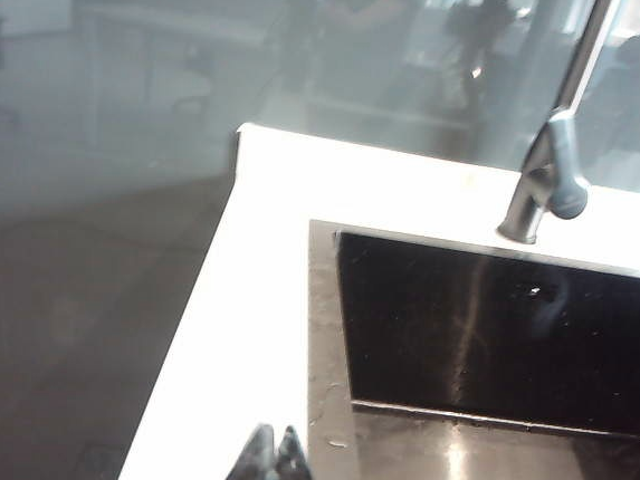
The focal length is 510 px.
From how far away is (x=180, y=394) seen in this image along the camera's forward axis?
268 millimetres

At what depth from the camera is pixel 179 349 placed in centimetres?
30.0

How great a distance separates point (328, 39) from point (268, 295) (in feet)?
1.125

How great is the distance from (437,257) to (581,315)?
174 millimetres

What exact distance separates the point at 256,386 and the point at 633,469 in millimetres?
516

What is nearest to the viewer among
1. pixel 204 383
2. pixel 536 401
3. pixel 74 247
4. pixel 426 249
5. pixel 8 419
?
pixel 204 383

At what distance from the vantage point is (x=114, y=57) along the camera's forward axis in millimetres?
581

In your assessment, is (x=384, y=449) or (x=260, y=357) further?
(x=384, y=449)

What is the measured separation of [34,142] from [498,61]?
22.08 inches

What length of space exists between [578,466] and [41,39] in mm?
761

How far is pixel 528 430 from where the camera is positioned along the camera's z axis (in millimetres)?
598

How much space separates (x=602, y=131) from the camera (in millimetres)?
627

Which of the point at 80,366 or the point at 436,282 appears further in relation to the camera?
the point at 80,366

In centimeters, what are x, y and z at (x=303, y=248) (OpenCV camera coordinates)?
(-1.5, 0.8, 45.7)

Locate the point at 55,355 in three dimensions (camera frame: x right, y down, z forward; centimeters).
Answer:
(-38.8, 17.0, 75.3)

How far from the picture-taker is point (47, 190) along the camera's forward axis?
0.645m

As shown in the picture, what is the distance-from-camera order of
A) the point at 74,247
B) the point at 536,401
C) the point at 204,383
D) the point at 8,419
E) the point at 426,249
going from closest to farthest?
the point at 204,383 → the point at 426,249 → the point at 536,401 → the point at 74,247 → the point at 8,419

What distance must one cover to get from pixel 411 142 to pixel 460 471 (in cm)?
37.9

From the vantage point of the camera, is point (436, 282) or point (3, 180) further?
point (3, 180)

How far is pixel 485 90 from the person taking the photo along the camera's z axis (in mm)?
605

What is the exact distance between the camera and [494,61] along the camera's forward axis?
1.939 ft

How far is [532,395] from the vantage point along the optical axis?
583 millimetres

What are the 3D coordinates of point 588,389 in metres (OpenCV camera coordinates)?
(0.307, 0.171, 0.580)
